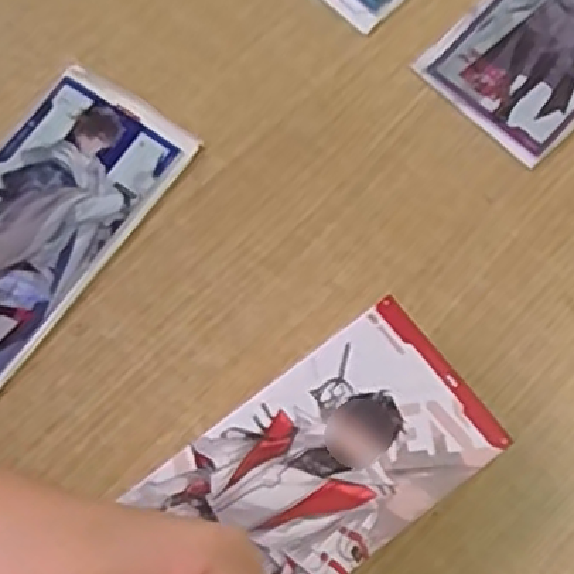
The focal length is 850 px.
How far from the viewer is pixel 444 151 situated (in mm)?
449

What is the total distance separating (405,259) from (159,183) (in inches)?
5.11

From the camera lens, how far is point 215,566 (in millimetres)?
218

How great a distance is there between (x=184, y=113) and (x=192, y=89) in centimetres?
1.5

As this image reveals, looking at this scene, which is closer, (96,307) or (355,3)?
(96,307)

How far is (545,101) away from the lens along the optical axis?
1.488 ft

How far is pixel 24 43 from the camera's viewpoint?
18.89 inches

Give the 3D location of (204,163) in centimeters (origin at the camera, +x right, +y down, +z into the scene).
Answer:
(-4.2, -6.0, 45.1)

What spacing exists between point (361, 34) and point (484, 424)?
22.9 cm

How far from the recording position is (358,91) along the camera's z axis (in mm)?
463

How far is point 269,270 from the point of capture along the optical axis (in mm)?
426

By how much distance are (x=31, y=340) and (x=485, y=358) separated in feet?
0.719

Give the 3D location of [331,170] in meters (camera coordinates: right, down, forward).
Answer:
(0.023, -0.057, 0.445)

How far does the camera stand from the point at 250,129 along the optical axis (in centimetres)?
46.0

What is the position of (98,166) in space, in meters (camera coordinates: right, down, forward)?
(-0.094, -0.058, 0.446)

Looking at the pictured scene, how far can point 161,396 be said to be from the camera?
405mm

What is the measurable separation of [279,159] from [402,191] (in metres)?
0.065

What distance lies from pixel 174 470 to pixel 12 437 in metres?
0.093

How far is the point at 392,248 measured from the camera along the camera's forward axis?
428mm
